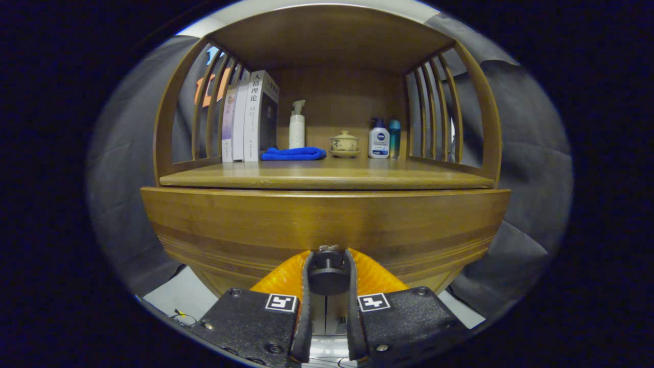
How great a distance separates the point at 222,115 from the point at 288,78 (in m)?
0.28

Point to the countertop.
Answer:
[327, 176]

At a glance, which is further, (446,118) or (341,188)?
(446,118)

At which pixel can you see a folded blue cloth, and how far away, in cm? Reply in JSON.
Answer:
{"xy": [293, 154], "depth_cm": 35.6}

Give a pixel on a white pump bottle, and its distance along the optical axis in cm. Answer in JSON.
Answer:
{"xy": [297, 128], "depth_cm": 42.7}

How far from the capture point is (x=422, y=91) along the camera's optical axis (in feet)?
1.08

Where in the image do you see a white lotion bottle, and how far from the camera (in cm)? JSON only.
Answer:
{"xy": [379, 139], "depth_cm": 44.0}

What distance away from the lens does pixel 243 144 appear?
331 millimetres

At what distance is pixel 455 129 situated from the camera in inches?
9.69

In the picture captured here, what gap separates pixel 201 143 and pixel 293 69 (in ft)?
1.36

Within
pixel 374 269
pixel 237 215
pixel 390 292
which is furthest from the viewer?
pixel 237 215

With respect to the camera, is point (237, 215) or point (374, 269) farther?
point (237, 215)

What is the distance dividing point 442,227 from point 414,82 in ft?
1.66

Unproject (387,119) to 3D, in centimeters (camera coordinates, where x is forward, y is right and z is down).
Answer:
(46.4, 17.7, -24.8)

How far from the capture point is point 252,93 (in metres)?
0.29

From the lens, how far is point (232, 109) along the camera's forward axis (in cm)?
30.0

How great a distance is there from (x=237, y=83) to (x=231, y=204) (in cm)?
38.4

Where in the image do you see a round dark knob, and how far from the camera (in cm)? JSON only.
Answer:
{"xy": [328, 273], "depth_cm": 10.0}

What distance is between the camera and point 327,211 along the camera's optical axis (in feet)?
0.46

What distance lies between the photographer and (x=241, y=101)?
29.6cm

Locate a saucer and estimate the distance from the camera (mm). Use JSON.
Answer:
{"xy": [345, 155], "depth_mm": 421}

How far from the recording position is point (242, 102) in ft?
0.97

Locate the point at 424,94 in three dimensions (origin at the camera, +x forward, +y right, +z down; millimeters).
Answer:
(331, 260, -298)
